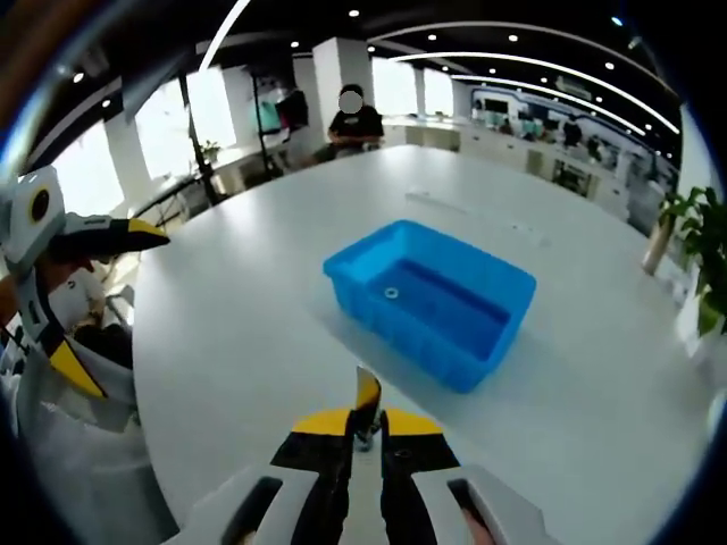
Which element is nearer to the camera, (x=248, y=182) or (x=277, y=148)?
(x=277, y=148)

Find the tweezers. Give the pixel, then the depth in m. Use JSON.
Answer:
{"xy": [366, 400], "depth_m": 0.087}

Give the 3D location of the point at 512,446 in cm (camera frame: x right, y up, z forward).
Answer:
(11.1, -11.8, 12.9)

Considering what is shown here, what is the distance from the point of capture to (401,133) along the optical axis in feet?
7.742

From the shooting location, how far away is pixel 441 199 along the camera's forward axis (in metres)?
0.451

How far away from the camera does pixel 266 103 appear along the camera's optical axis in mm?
1253

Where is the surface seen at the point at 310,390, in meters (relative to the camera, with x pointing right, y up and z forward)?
(-0.046, -0.082, 0.183)

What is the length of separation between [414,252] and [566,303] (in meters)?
0.211

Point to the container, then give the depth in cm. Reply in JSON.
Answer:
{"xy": [432, 301], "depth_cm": 24.5}

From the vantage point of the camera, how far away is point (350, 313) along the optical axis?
0.238 metres

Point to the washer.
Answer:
(391,293)

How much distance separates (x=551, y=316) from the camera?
0.215 m

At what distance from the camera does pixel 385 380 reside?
18.6cm

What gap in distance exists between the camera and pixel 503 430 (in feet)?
0.460

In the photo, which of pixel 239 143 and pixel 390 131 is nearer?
pixel 390 131

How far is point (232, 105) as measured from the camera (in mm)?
2442

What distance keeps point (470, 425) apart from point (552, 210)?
54.9 centimetres

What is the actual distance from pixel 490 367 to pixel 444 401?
0.182ft

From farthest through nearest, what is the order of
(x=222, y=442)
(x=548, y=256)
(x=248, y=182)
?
(x=248, y=182) → (x=548, y=256) → (x=222, y=442)

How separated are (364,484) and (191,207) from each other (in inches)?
90.91
